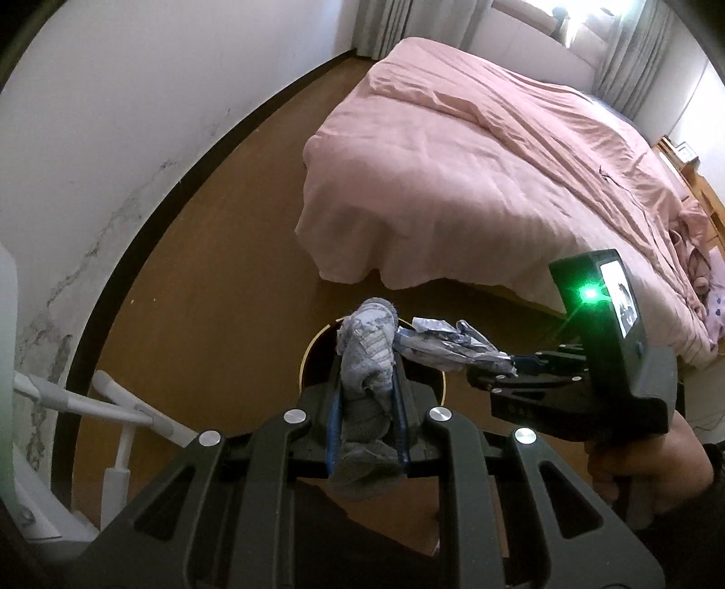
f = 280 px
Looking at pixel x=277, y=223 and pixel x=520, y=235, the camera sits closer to pixel x=520, y=235.
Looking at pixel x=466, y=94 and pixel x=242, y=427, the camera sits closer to pixel x=242, y=427.
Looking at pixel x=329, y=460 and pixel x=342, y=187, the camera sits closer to pixel x=329, y=460.
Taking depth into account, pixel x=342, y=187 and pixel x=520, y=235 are 30.5cm apart.
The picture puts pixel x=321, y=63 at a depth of 144.5cm.
